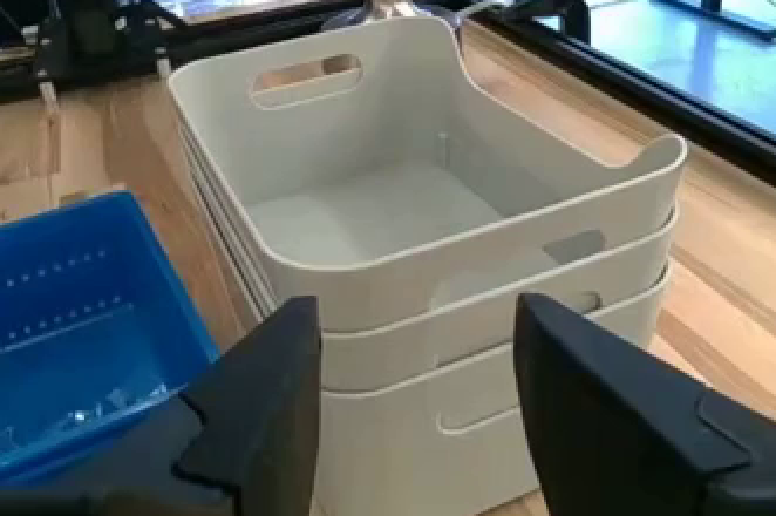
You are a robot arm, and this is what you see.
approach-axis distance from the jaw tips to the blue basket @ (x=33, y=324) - 243 millimeters.
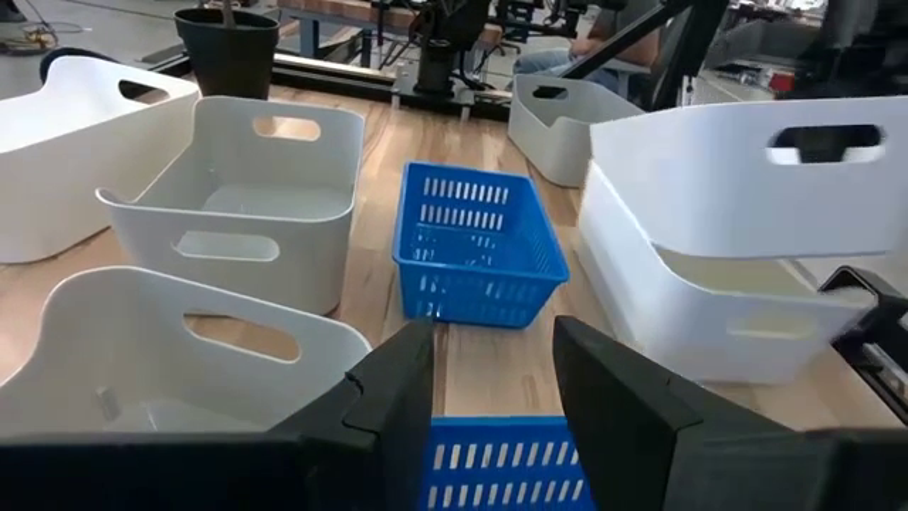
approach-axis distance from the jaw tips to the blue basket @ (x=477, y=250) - 282 millimeters.
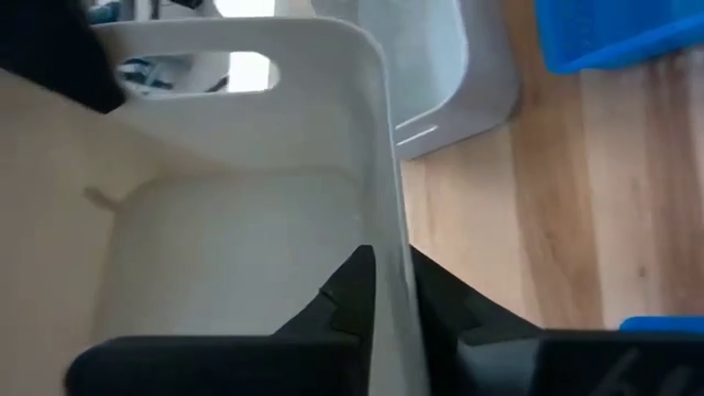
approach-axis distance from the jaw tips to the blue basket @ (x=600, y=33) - 120 millimeters.
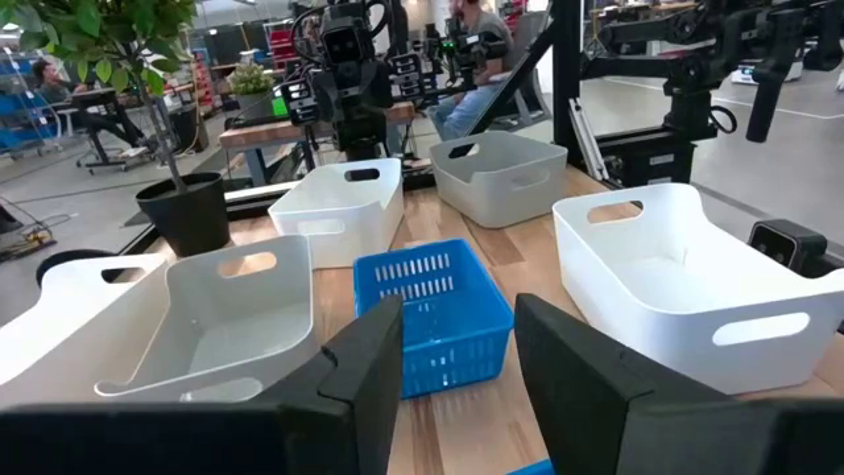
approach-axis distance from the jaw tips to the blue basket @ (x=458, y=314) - 263 millimeters.
